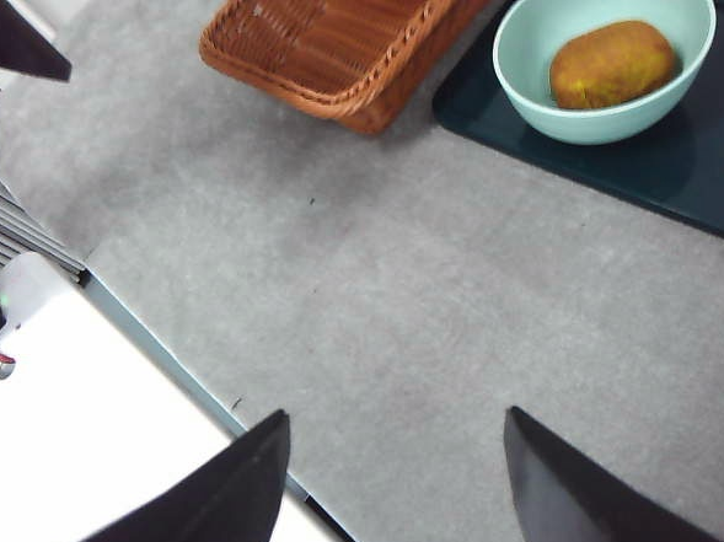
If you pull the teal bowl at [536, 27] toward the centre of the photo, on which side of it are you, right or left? Left.
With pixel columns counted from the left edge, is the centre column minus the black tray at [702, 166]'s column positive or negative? Negative.
